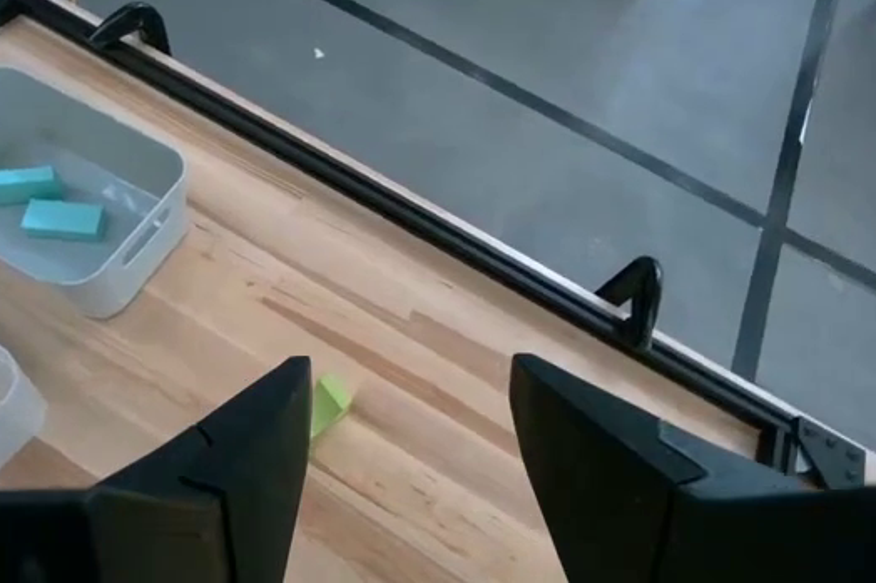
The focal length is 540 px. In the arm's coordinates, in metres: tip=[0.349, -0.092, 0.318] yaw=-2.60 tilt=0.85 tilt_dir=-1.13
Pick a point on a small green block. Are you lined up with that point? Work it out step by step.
Small green block: at (331, 400)
Going straight down, the gripper lands at: (332, 515)
Error right in the image ≈ -0.005 m
Error up in the image ≈ 0.080 m
Image right, in the arm's axes = (cos(yaw), sin(yaw)) = (cos(-2.60), sin(-2.60)) = (-0.857, -0.516)
Image up, in the arm's axes = (-sin(yaw), cos(yaw)) = (0.516, -0.857)
Move = error right × image right + error up × image up = -0.005 × (-0.857, -0.516) + 0.080 × (0.516, -0.857) = (0.046, -0.066) m
New position = tip + move = (0.349, -0.092) + (0.046, -0.066) = (0.395, -0.158) m
Length of the move = √(0.046² + (-0.066)²) = 0.080 m
Lined up (within 0.02 m)? 0.080 ≥ 0.02, so no
